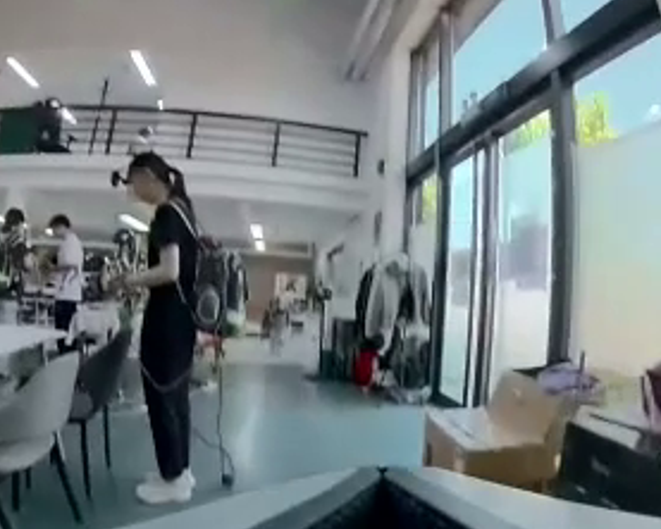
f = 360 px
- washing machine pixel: No washing machine in view.
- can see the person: Yes.
